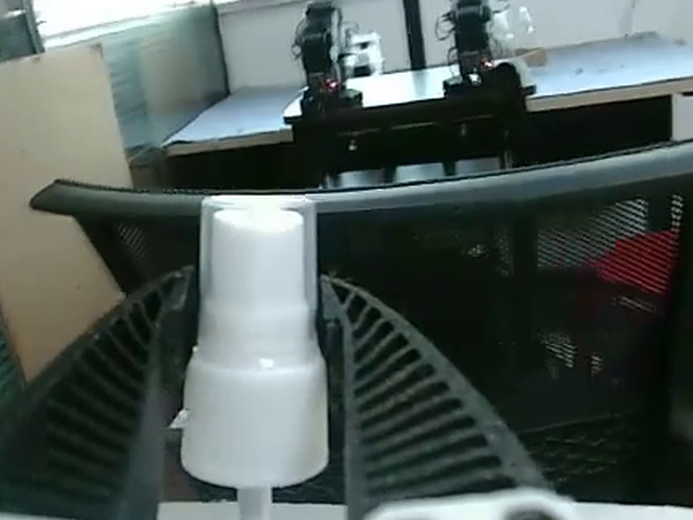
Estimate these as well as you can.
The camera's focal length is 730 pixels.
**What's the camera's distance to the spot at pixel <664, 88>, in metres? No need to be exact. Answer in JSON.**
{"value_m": 1.3}

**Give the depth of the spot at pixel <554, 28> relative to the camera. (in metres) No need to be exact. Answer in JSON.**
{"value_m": 1.8}

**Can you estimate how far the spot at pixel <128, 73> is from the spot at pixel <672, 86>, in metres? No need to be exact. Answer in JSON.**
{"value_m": 1.0}

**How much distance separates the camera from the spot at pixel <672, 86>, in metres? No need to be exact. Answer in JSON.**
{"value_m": 1.3}

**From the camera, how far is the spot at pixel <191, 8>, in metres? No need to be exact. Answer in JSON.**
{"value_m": 1.6}

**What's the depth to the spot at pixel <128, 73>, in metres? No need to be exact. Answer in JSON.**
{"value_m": 1.3}

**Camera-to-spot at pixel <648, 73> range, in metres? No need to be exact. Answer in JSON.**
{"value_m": 1.4}

